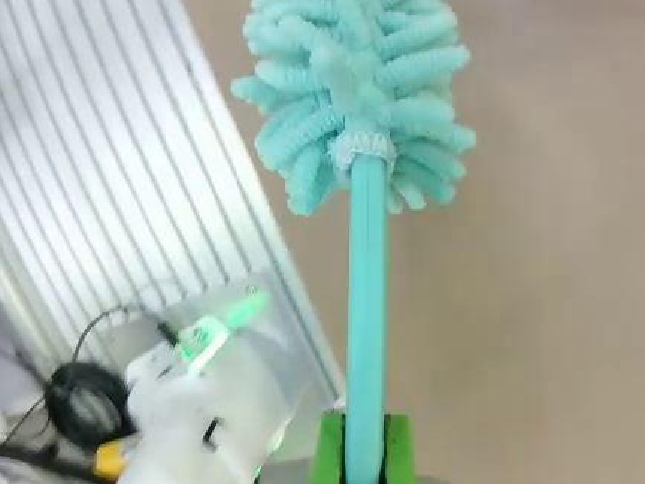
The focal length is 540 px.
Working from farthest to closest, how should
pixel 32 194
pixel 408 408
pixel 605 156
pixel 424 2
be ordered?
pixel 32 194 → pixel 408 408 → pixel 605 156 → pixel 424 2

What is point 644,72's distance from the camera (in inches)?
11.81

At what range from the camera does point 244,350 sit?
0.598 metres

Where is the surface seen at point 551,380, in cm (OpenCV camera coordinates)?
(17.9, 10.5, 38.9)

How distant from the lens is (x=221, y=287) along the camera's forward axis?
23.42 inches

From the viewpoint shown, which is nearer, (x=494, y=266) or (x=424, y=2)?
(x=424, y=2)

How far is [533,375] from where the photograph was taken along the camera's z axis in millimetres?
392

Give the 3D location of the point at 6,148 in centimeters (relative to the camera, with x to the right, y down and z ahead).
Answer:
(-36.5, -11.5, 55.7)

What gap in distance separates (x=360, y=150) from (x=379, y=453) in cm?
8.4

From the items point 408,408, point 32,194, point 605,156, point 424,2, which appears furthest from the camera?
point 32,194

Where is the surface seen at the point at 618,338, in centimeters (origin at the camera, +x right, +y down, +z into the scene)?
(22.2, 6.8, 36.3)

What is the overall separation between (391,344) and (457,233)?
0.104 metres

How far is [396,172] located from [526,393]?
0.992ft

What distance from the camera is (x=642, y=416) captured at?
375 millimetres

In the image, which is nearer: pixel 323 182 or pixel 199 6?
pixel 323 182

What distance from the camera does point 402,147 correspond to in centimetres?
16.4

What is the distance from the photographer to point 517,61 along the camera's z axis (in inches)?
12.74

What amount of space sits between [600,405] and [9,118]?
0.658m

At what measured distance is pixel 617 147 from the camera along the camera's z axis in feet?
1.056

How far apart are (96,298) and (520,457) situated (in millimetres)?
507

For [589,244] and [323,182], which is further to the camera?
[589,244]

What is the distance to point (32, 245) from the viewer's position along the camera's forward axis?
1.973 feet

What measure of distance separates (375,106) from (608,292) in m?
0.283
